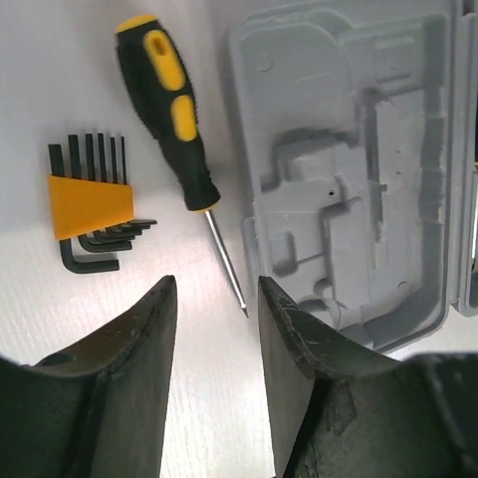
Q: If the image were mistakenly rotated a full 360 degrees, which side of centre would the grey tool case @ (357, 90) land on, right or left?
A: right
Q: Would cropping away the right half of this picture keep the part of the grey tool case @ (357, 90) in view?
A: no
